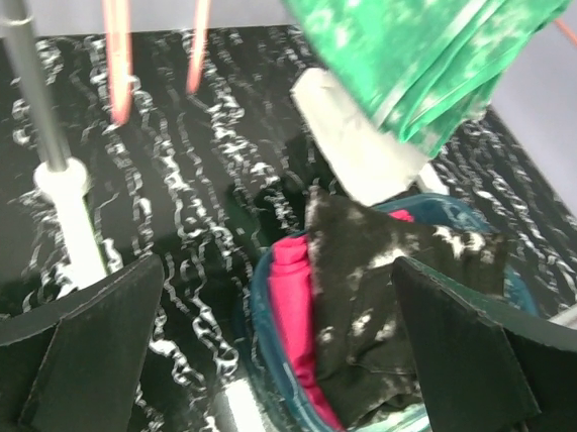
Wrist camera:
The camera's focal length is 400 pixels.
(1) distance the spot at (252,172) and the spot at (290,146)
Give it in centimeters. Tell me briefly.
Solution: Around 8.8 cm, point to point.
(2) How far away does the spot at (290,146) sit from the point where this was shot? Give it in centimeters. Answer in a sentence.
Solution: The camera is 65.2 cm from the spot at (290,146).
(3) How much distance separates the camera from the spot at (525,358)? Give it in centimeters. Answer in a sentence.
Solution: That's 6.9 cm.
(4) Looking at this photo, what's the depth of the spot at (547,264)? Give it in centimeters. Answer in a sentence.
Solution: The camera is 68.9 cm from the spot at (547,264).
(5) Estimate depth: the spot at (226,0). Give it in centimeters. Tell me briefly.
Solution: 69.4 cm, roughly.
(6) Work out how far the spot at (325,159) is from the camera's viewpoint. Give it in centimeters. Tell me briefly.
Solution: Depth: 65.8 cm.
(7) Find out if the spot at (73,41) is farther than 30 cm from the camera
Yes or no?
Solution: yes
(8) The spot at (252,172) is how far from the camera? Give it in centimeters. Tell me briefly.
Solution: 60.7 cm or so.
